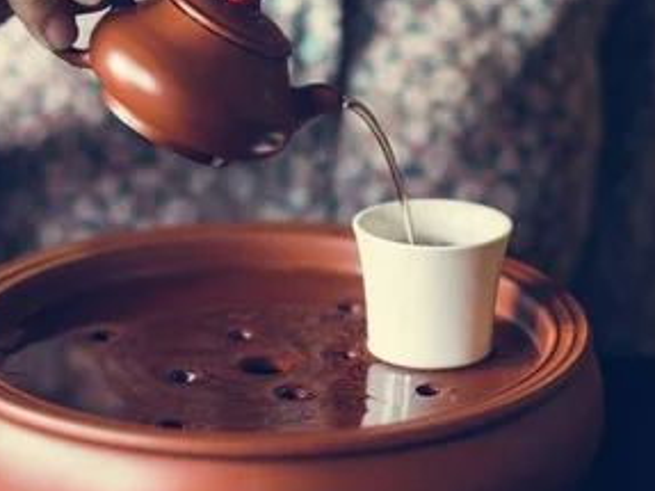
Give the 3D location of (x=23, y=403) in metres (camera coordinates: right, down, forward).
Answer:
(-0.11, 0.05, 0.53)

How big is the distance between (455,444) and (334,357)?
0.12m

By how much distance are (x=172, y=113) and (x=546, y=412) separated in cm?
18

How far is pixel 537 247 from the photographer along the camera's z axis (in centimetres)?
97

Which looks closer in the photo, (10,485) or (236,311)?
(10,485)

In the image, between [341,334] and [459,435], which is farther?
[341,334]

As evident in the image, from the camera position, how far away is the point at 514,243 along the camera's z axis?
3.13ft

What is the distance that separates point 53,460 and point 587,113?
548mm

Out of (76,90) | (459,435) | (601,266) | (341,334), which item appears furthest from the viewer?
(601,266)

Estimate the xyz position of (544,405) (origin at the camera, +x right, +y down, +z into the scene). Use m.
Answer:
(0.08, 0.06, 0.55)

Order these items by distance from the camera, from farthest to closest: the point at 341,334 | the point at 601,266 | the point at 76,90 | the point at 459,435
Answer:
the point at 601,266, the point at 76,90, the point at 341,334, the point at 459,435

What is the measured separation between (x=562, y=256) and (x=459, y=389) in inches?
15.7

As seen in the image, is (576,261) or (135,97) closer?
(135,97)

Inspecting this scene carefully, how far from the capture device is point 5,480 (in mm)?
528

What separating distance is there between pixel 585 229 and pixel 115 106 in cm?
50

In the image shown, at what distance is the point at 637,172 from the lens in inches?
41.8

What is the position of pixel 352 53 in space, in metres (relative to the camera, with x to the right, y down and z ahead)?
(0.01, -0.11, 0.91)

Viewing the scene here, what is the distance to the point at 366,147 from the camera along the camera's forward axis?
0.92m

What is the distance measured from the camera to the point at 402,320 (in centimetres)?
61

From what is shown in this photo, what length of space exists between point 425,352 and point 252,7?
15cm

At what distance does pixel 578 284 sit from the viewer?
1070 millimetres

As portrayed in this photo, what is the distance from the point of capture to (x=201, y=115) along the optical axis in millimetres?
570

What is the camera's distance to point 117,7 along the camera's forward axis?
60cm
